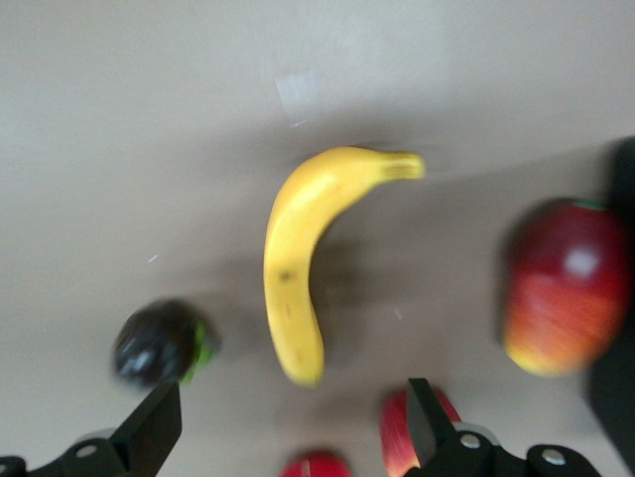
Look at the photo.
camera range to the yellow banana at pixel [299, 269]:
25.1 centimetres.
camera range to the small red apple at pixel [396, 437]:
28.3 centimetres.
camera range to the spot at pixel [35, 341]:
33.5 centimetres.
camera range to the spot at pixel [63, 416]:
36.9 centimetres.
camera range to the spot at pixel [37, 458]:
39.4 centimetres.
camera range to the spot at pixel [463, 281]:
28.6 centimetres.
